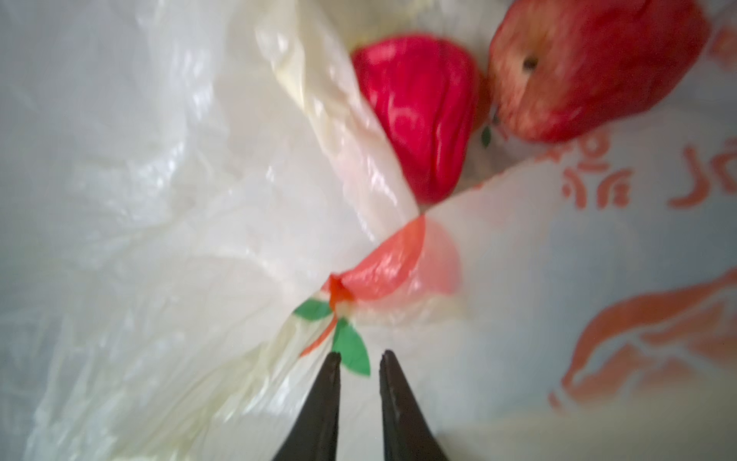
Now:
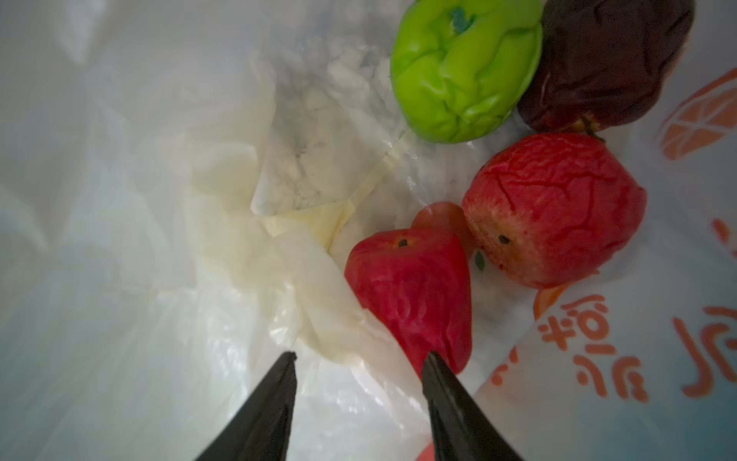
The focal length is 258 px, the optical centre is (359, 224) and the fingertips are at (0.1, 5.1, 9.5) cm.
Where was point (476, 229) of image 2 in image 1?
[497, 71]
